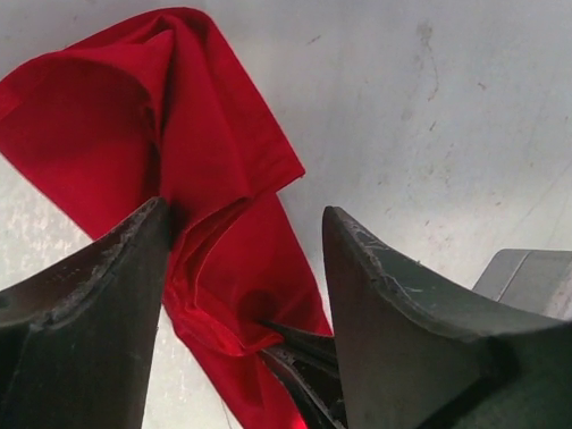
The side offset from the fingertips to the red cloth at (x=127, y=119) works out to 4.3 cm to the left.
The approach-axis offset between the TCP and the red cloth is 4.3 cm.
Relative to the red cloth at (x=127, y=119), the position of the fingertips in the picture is lower.
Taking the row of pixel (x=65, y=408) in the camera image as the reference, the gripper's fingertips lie above it.
